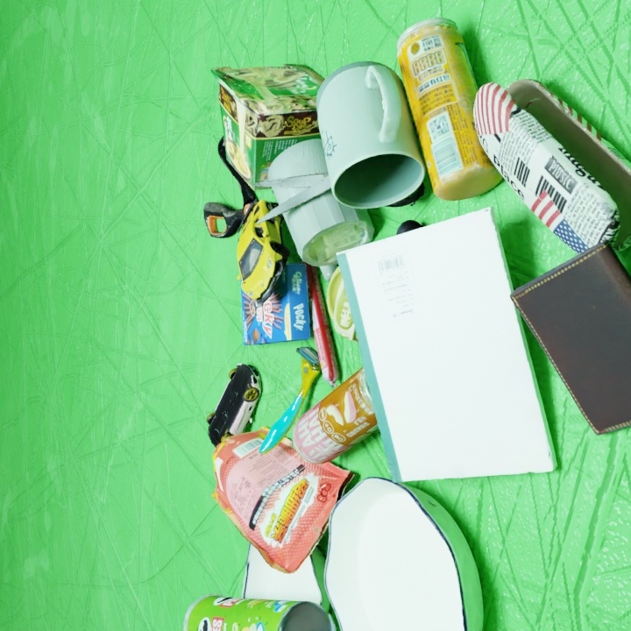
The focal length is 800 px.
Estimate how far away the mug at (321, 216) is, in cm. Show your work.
Edge pixels: (280, 152), (344, 250)
Real size parallel to the image plane ~ 12.2 cm
Size in the image = sqrt((344 - 280)**2 + (250 - 152)**2) = 117 px
Distance = focal length * real size / size in the image = 800 * 12.2 / 117 = 83.4 cm
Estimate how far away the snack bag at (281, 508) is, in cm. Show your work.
Edge pixels: (212, 453), (330, 515)
Real size parallel to the image plane ~ 15.0 cm
Size in the image = sqrt((330 - 212)**2 + (515 - 453)**2) = 133 px
Distance = focal length * real size / size in the image = 800 * 15.0 / 133 = 90.2 cm
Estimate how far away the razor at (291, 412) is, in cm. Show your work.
Edge pixels: (308, 347), (267, 452)
Real size parallel to the image plane ~ 12.8 cm
Size in the image = sqrt((308 - 267)**2 + (452 - 347)**2) = 113 px
Distance = focal length * real size / size in the image = 800 * 12.8 / 113 = 90.6 cm
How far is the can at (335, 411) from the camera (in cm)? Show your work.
Edge pixels: (298, 454), (370, 396)
Real size parallel to the image plane ~ 9.3 cm
Size in the image = sqrt((370 - 298)**2 + (454 - 396)**2) = 92 px
Distance = focal length * real size / size in the image = 800 * 9.3 / 92 = 80.9 cm
